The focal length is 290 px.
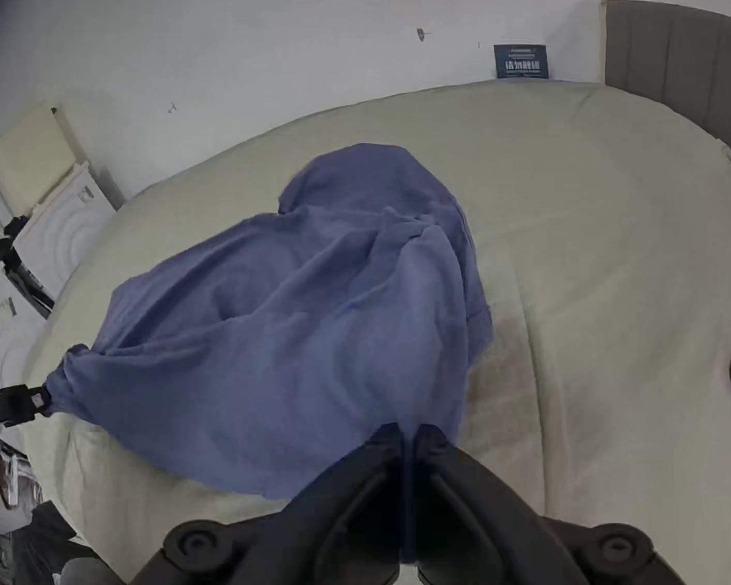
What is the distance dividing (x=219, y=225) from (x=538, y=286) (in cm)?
47.2

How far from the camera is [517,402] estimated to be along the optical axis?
0.520 ft

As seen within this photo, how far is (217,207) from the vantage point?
1.728 feet

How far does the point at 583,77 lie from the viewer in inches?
24.00

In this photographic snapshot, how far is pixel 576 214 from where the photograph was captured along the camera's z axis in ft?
0.768

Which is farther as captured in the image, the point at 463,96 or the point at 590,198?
the point at 463,96

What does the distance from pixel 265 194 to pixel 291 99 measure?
63.0 cm

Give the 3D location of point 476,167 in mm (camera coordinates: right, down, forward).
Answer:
(138, -163, 338)

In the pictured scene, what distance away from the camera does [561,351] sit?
0.546ft

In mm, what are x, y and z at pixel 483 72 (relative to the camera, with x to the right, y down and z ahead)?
(343, -712, 713)

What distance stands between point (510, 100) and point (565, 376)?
2.008 feet

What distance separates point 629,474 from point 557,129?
486mm

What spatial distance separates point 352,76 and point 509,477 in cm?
104.8

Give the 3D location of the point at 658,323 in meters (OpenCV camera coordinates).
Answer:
(0.218, 0.023, 0.144)

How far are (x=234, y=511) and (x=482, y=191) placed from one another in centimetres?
38.0

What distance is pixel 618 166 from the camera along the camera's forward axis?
0.846ft

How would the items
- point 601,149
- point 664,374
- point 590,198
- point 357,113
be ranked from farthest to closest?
point 357,113 → point 601,149 → point 590,198 → point 664,374

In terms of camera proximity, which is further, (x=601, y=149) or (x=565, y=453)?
(x=601, y=149)

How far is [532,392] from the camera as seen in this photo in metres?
0.159

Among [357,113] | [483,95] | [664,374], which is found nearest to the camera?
[664,374]

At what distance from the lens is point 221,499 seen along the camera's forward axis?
0.170 m

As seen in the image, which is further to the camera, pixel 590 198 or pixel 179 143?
pixel 179 143

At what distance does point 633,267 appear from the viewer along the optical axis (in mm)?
178
